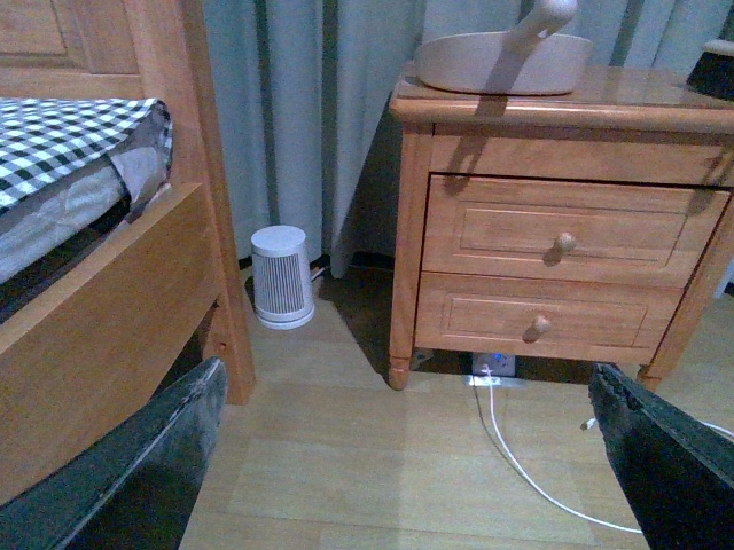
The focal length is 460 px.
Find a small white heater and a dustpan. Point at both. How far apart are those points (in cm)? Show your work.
Small white heater: pixel (281, 279), depth: about 89.3 cm
Dustpan: pixel (504, 60), depth: about 53.4 cm
Difference in the image plane: about 41.5 cm
Depth difference = 89.3 - 53.4 = 35.9 cm
Straight-line distance = sqrt(difference in the image plane^2 + depth difference^2) = sqrt(41.5^2 + 35.9^2) = 54.9 cm
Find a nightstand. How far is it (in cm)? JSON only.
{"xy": [562, 219], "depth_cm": 62.1}
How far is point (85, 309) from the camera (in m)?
0.354
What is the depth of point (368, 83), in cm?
90.0
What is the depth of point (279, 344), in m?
0.932
